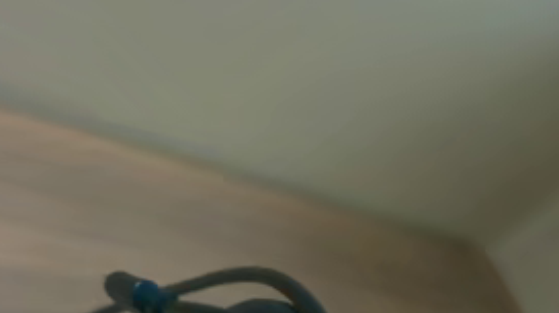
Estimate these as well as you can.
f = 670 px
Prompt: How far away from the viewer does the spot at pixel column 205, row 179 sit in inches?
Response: Approximately 31 inches

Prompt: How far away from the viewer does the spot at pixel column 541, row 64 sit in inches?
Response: Approximately 32 inches

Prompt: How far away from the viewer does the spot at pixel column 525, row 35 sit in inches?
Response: Approximately 31 inches

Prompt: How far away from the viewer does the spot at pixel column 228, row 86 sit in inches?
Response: Approximately 29 inches

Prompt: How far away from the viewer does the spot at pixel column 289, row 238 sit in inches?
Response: Approximately 31 inches

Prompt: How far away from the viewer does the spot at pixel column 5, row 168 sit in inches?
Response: Approximately 24 inches

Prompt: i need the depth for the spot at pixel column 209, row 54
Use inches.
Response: Approximately 27 inches

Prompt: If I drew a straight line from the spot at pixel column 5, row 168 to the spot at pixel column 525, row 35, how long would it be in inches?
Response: Approximately 23 inches

